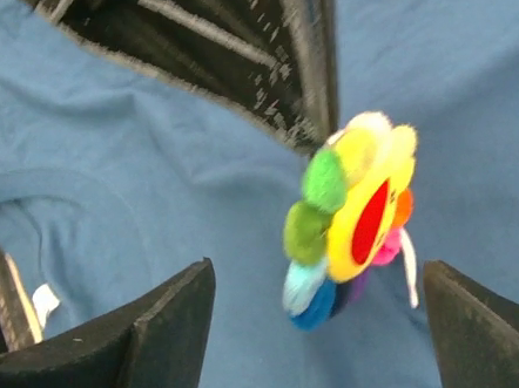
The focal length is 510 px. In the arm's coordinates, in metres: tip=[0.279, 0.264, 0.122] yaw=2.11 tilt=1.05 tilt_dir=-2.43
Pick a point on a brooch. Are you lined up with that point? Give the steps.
Brooch: pixel (348, 211)
Spot straight below the gripper: (317, 266)
Gap right in the picture ≈ 0.009 m
Gap up in the picture ≈ 0.015 m
Picture right, in the arm's axes = (cos(yaw), sin(yaw)) = (cos(2.11), sin(2.11)) = (-0.513, 0.858)
Picture up, in the arm's axes = (-sin(yaw), cos(yaw)) = (-0.858, -0.513)
Move = gap right × picture right + gap up × picture up = 0.009 × (-0.513, 0.858) + 0.015 × (-0.858, -0.513) = (-0.017, 0.000) m
Goal = tip + move = (0.279, 0.264) + (-0.017, 0.000) = (0.262, 0.264) m
Length of the move = √((-0.017)² + 0.000²) = 0.017 m
Lined up (within 0.02 m)? 0.017 < 0.02, so yes
